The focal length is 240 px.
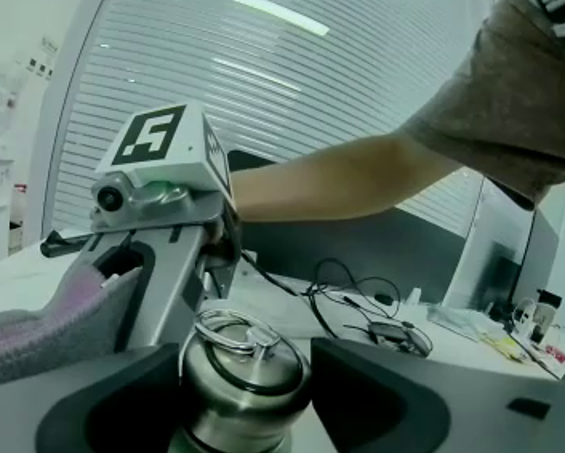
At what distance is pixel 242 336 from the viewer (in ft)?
0.282

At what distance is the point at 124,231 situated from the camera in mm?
149

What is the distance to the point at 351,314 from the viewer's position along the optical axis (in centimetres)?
51.3

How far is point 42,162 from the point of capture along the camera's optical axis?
0.357m

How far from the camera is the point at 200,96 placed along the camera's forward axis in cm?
46.6

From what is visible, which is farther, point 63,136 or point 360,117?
point 360,117

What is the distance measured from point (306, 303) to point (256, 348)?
410mm

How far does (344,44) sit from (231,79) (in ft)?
1.047

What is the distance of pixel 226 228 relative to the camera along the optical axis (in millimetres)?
176

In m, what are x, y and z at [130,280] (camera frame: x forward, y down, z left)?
(0.111, 0.029, 0.080)

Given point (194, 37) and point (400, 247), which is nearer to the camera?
point (194, 37)

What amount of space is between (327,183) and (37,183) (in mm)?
583

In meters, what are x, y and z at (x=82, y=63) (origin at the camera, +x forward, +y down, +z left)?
(0.354, -0.362, 0.417)

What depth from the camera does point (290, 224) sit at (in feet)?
1.759

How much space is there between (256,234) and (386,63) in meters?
0.591

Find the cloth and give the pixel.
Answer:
(8,336)

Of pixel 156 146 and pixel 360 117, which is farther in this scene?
pixel 360 117

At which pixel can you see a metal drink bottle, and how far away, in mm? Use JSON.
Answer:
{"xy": [234, 407], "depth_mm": 64}

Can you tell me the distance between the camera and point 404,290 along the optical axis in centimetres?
70.9
